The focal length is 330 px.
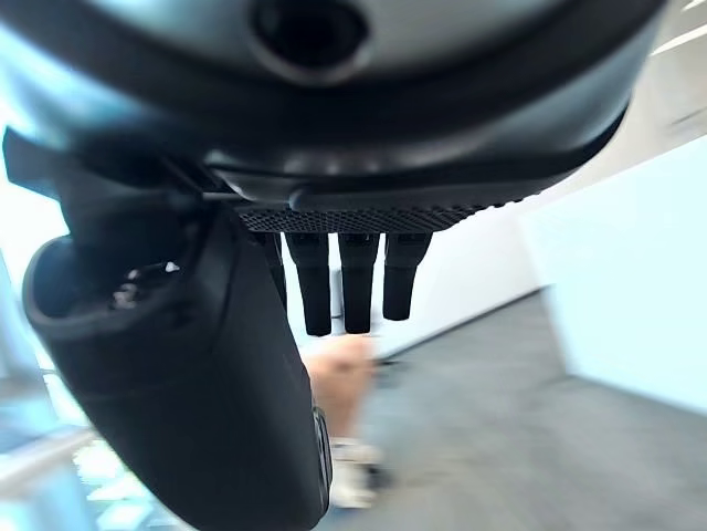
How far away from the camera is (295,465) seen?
0.276 feet

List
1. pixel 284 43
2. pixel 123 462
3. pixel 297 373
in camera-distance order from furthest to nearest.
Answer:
1. pixel 297 373
2. pixel 123 462
3. pixel 284 43

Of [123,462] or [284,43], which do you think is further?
[123,462]

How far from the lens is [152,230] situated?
5.6 cm

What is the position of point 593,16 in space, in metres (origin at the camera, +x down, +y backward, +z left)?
(-0.033, -0.041, -0.030)

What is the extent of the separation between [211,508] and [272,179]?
0.07 metres

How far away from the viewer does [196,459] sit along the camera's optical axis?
0.07 metres

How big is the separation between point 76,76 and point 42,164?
0.02 meters

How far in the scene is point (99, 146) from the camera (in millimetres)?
50

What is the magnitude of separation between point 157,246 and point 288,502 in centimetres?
7.2

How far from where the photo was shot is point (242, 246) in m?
0.07

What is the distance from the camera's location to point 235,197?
0.06m

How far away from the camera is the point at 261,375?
2.75 inches

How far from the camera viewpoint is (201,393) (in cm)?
6.1

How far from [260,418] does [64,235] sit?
1.96 inches

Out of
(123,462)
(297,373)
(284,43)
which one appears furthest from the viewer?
(297,373)

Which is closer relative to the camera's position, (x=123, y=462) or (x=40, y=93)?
(x=40, y=93)

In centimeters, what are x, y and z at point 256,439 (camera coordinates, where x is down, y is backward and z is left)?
(3.5, -7.2, 2.1)

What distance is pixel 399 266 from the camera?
0.13 meters

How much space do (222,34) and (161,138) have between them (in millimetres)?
18

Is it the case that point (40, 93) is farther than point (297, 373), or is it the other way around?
point (297, 373)

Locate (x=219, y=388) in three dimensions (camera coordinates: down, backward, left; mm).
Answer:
(21, -63, 25)

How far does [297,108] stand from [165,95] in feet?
0.06
